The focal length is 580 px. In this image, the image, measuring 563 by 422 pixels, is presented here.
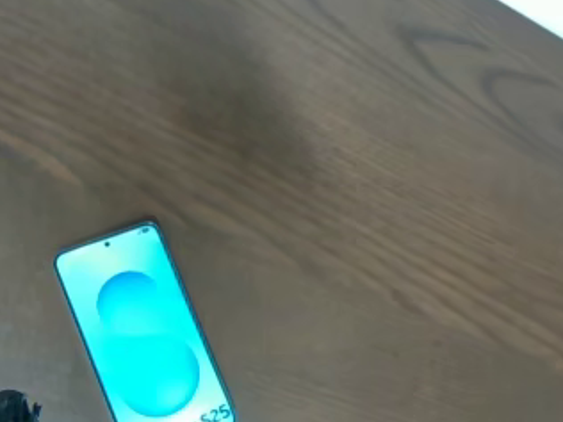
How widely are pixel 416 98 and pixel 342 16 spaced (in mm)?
97

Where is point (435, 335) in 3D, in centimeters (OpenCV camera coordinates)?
(12.2, 9.9, 45.3)

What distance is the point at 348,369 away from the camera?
1.376 ft

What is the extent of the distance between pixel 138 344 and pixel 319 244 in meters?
0.152

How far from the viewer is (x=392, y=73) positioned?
513mm

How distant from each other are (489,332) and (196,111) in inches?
11.65

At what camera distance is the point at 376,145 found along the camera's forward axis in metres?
0.485

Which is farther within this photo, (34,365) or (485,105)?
(485,105)

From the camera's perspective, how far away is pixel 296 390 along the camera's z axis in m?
0.401

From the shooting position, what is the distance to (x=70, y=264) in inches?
14.36

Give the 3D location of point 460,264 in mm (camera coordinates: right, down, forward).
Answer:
(151, 45, 482)

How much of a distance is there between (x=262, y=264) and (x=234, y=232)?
0.031 m

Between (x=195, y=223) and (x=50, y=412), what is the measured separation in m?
0.149

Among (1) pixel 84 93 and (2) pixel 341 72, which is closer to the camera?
(1) pixel 84 93

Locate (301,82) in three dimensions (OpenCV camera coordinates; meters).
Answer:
(0.017, -0.104, 0.475)

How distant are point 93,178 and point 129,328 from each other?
0.103 m

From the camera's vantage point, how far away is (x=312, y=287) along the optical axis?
0.428 meters

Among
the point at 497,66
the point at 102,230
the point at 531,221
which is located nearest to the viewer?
the point at 102,230

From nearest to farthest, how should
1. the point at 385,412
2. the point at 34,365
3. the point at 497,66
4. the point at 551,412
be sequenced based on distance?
1. the point at 34,365
2. the point at 385,412
3. the point at 551,412
4. the point at 497,66

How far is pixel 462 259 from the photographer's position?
48.4cm

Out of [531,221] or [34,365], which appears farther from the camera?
[531,221]

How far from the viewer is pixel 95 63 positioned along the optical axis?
415 millimetres

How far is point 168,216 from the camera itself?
1.324 feet
